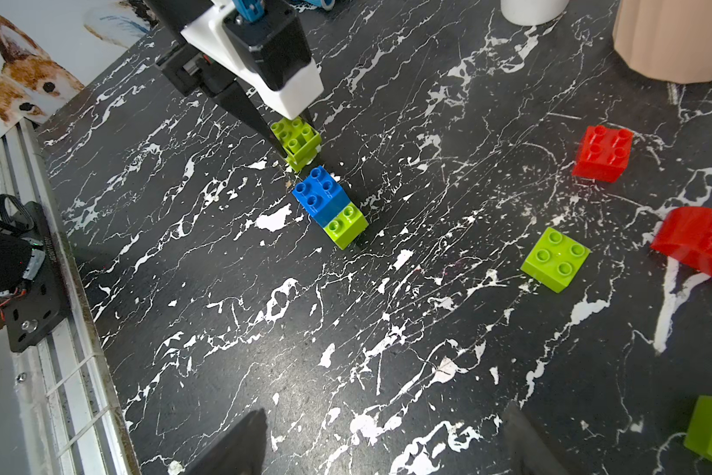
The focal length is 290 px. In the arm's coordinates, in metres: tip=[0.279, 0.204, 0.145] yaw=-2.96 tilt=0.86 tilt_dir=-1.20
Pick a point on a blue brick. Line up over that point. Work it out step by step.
Blue brick: at (322, 196)
Going straight down, the gripper lands at: (426, 403)
Gap right in the picture ≈ -0.067 m
Gap up in the picture ≈ 0.136 m
Picture right, in the arm's axes = (cos(yaw), sin(yaw)) = (cos(-2.96), sin(-2.96)) = (-0.984, -0.181)
Picture up, in the arm's axes = (-sin(yaw), cos(yaw)) = (0.181, -0.984)
Move = gap right * picture right + gap up * picture up = -0.067 * (-0.984, -0.181) + 0.136 * (0.181, -0.984) = (0.091, -0.122) m
New position = tip + move = (0.279, 0.204) + (0.091, -0.122) = (0.370, 0.082) m
Distance to move = sqrt(0.091^2 + (-0.122)^2) = 0.152 m
Lined up before the move (within 0.02 m)? 0.152 >= 0.02, so no
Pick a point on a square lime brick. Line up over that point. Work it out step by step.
Square lime brick: at (556, 257)
Going straight down, the gripper lands at: (426, 403)
Gap right in the picture ≈ 0.099 m
Gap up in the picture ≈ 0.090 m
Picture right, in the arm's axes = (cos(yaw), sin(yaw)) = (cos(-2.96), sin(-2.96)) = (-0.984, -0.181)
Picture up, in the arm's axes = (-sin(yaw), cos(yaw)) = (0.181, -0.984)
Move = gap right * picture right + gap up * picture up = 0.099 * (-0.984, -0.181) + 0.090 * (0.181, -0.984) = (-0.081, -0.106) m
New position = tip + move = (0.279, 0.204) + (-0.081, -0.106) = (0.198, 0.098) m
Distance to move = sqrt((-0.081)^2 + (-0.106)^2) = 0.133 m
Lined up before the move (within 0.02 m)? 0.133 >= 0.02, so no
